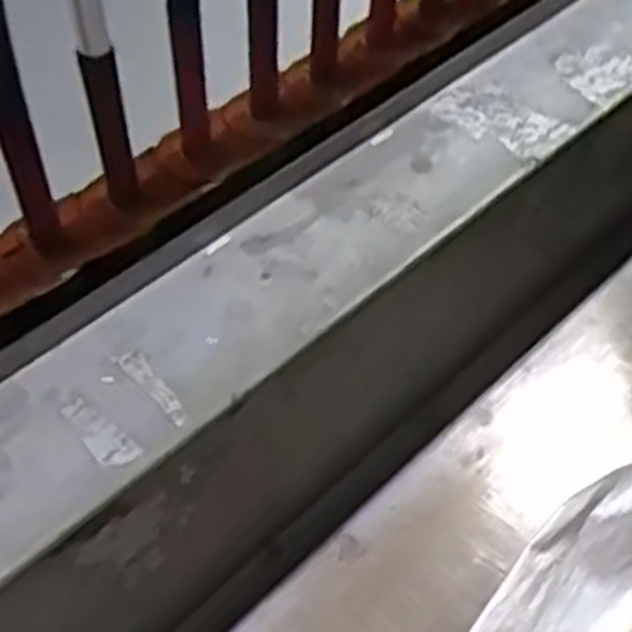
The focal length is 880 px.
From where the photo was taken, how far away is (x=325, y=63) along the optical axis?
0.557m

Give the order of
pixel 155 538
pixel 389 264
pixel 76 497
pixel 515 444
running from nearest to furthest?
1. pixel 76 497
2. pixel 155 538
3. pixel 389 264
4. pixel 515 444

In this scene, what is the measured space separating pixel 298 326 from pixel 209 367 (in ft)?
0.173

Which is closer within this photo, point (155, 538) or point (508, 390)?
point (155, 538)

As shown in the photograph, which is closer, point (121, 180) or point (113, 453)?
point (113, 453)

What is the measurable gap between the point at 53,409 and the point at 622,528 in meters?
0.353

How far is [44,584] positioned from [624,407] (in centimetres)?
43.9

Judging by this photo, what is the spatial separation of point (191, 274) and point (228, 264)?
2.2 centimetres

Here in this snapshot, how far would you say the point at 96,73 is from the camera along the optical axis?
436mm

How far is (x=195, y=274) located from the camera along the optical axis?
493 millimetres

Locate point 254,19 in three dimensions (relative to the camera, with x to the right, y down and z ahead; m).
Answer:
(-0.033, -0.158, 0.499)

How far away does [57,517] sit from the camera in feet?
1.286

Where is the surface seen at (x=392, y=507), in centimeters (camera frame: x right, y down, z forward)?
(5.2, 13.1, 59.0)

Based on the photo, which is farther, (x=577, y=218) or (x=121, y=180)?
(x=577, y=218)

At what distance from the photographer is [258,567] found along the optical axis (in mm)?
564

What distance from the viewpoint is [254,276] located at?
0.490 m

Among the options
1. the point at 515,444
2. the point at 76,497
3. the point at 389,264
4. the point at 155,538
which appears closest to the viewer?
the point at 76,497

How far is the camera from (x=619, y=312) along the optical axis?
27.81 inches

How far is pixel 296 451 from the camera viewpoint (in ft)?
1.738

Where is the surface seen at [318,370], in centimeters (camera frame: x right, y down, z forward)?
(0.1, 3.1, 48.5)

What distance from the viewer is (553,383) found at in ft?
2.159

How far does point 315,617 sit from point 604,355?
0.308 m

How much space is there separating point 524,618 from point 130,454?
0.257 metres
